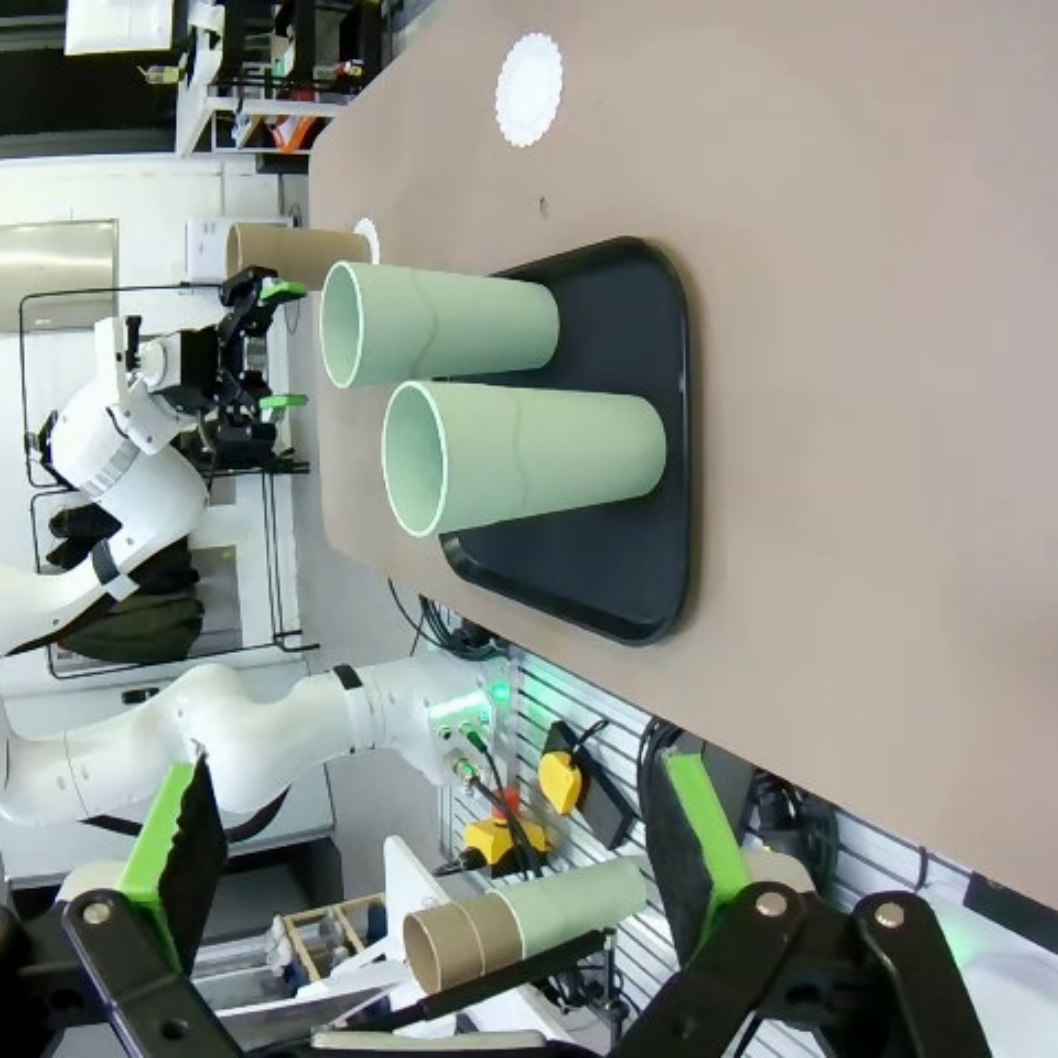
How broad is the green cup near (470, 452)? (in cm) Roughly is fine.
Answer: roughly 7 centimeters
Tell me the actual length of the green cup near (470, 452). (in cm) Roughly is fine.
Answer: roughly 17 centimeters
